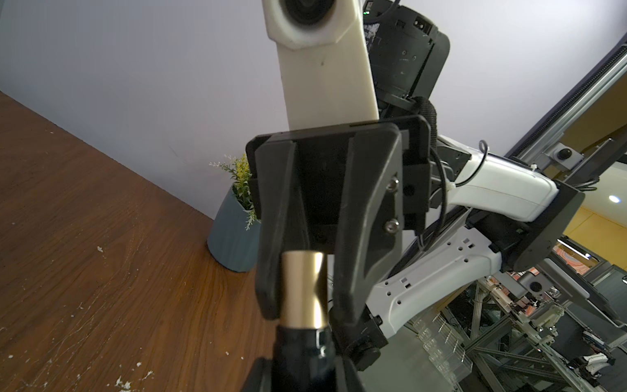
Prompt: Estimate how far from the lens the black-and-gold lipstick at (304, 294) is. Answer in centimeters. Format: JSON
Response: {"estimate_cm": 8.7}

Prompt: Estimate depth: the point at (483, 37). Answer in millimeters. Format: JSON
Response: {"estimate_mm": 541}

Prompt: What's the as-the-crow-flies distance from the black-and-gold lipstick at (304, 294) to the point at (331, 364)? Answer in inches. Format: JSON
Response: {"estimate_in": 0.8}

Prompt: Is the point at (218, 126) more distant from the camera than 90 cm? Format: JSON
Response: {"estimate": false}

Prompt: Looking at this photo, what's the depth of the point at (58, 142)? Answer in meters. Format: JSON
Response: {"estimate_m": 0.465}

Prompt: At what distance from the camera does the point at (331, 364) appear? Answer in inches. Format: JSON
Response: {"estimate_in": 3.3}

